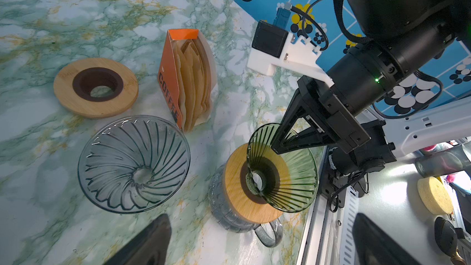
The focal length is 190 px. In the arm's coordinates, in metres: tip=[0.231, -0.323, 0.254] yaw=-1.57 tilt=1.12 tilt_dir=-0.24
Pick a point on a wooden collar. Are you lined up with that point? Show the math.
Wooden collar: at (237, 183)
Spot straight below the gripper: (186, 242)
Error right in the image ≈ 0.035 m
Error up in the image ≈ 0.055 m
Image right, in the arm's axes = (cos(yaw), sin(yaw)) = (cos(-1.57), sin(-1.57)) = (0.001, -1.000)
Image up, in the arm's axes = (-sin(yaw), cos(yaw)) = (1.000, 0.001)
Move = error right × image right + error up × image up = 0.035 × (0.001, -1.000) + 0.055 × (1.000, 0.001) = (0.055, -0.035) m
Target = tip + move = (0.231, -0.323) + (0.055, -0.035) = (0.286, -0.358) m
Length of the move = √(0.055² + (-0.035)²) = 0.065 m
Lined up (within 0.02 m)? 0.065 ≥ 0.02, so no
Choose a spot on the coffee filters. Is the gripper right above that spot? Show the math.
Coffee filters: at (193, 76)
Spot straight below the gripper: (186, 242)
Error right in the image ≈ -0.046 m (measured parallel to the ground, though from here the point appears right of the landing spot)
Error up in the image ≈ 0.215 m
Image right, in the arm's axes = (cos(yaw), sin(yaw)) = (cos(-1.57), sin(-1.57)) = (0.001, -1.000)
Image up, in the arm's axes = (-sin(yaw), cos(yaw)) = (1.000, 0.001)
Move = error right × image right + error up × image up = -0.046 × (0.001, -1.000) + 0.215 × (1.000, 0.001) = (0.215, 0.046) m
Target = tip + move = (0.231, -0.323) + (0.215, 0.046) = (0.446, -0.277) m
Length of the move = √(0.215² + 0.046²) = 0.220 m
Lined up (within 0.02 m)? 0.220 ≥ 0.02, so no
